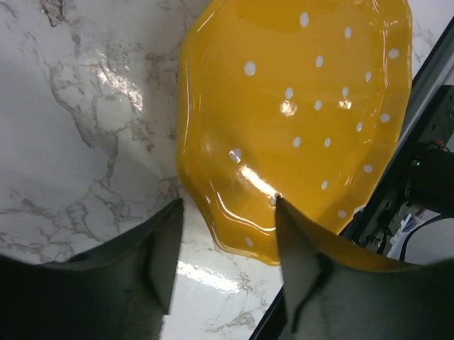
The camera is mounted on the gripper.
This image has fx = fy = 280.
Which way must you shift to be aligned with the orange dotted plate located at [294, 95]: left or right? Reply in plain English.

In the photo, the orange dotted plate is found to the right of the gripper.

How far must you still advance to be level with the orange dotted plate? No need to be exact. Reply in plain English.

Measured along the approach axis, the fingertips are short of the orange dotted plate by 0.06 m.

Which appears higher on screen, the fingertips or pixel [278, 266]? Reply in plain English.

The fingertips are higher in the photo.

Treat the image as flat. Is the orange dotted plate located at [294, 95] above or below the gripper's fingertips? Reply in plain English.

In the image, the orange dotted plate located at [294, 95] is above the gripper's fingertips.

